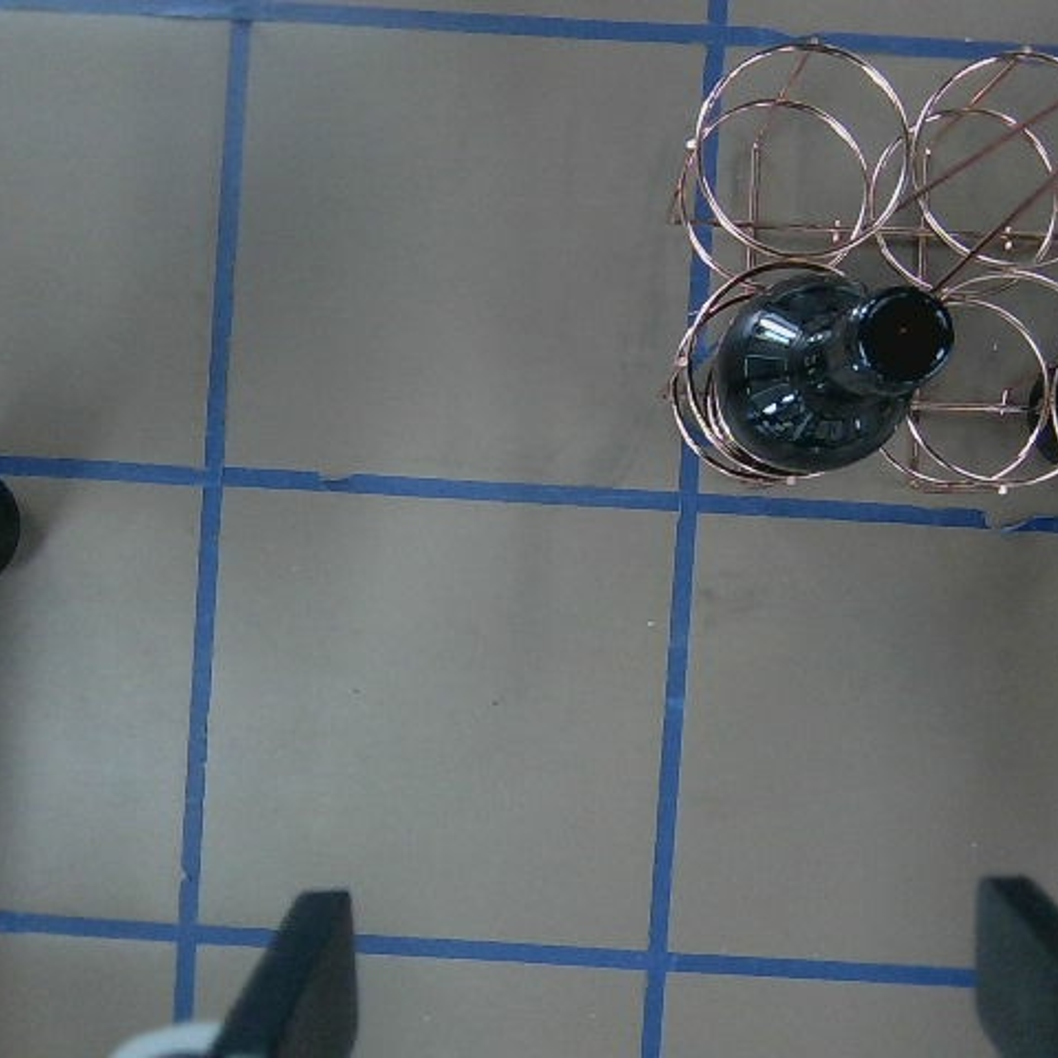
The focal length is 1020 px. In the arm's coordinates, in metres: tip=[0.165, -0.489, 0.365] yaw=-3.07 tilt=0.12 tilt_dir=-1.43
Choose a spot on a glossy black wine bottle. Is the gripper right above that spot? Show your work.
Glossy black wine bottle: pixel (814, 406)
Spot straight below the gripper: (615, 663)
Offset right in the image ≈ 0.066 m
Offset up in the image ≈ 0.105 m
Image right, in the arm's axes = (cos(yaw), sin(yaw)) = (cos(-3.07), sin(-3.07)) = (-0.997, -0.072)
Image up, in the arm's axes = (-sin(yaw), cos(yaw)) = (0.072, -0.997)
Move = offset right × image right + offset up × image up = 0.066 × (-0.997, -0.072) + 0.105 × (0.072, -0.997) = (-0.058, -0.109) m
New position = tip + move = (0.165, -0.489) + (-0.058, -0.109) = (0.107, -0.598) m
Length of the move = √((-0.058)² + (-0.109)²) = 0.123 m
Lined up (within 0.02 m)? 0.123 ≥ 0.02, so no
